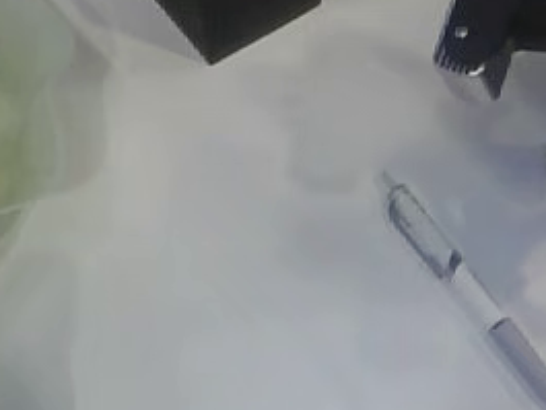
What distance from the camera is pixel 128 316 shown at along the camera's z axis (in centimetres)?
46.7

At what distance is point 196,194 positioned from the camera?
498 mm

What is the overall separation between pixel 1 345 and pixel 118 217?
0.264 feet

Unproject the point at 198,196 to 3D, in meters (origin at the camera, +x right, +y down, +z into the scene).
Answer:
(-0.036, -0.004, 0.497)

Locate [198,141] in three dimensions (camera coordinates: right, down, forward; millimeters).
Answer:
(-37, -32, 513)

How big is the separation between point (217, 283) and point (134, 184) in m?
0.069

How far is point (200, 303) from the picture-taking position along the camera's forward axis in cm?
46.8

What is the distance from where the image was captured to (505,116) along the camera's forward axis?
513 millimetres

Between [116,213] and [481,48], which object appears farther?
[116,213]

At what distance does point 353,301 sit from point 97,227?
0.128 metres

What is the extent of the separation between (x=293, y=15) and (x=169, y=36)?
0.217 feet

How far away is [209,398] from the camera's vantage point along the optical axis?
17.54 inches

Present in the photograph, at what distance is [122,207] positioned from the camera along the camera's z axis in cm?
49.6

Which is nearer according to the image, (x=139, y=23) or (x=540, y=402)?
(x=540, y=402)

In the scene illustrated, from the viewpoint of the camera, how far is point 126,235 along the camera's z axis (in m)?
0.488

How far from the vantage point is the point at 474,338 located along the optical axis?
1.486ft

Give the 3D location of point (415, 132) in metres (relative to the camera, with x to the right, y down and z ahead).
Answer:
(0.072, -0.036, 0.511)

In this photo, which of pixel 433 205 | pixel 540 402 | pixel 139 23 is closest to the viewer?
pixel 540 402

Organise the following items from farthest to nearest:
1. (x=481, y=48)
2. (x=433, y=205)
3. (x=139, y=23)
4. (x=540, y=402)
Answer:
(x=139, y=23)
(x=433, y=205)
(x=540, y=402)
(x=481, y=48)

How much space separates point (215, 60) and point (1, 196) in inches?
5.11

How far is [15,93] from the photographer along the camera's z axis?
1.673 ft

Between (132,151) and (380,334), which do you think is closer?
(380,334)

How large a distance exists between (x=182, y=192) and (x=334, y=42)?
0.119m
